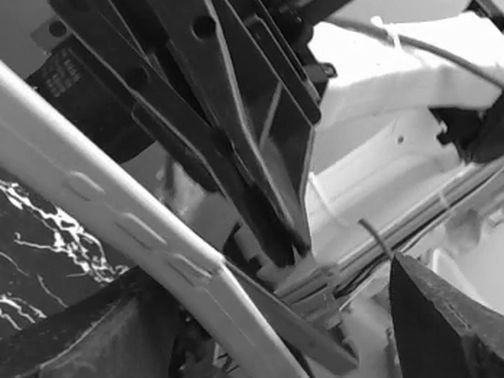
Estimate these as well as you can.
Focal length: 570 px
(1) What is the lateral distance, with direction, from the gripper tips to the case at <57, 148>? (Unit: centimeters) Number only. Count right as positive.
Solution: -3.2
